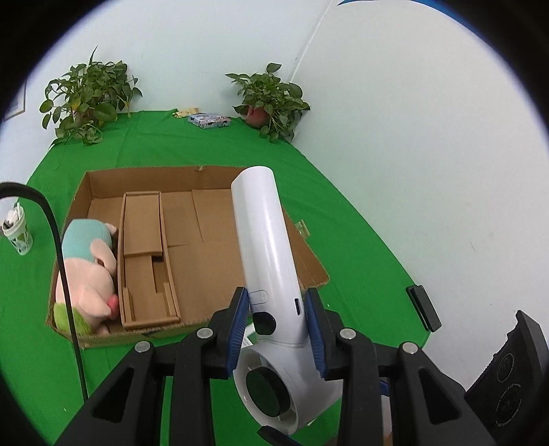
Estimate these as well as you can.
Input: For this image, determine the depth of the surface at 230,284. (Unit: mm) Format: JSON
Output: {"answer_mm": 364}
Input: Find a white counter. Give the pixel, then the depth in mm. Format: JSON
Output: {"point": null, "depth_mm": null}
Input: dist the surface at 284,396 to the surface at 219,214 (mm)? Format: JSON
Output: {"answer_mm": 436}
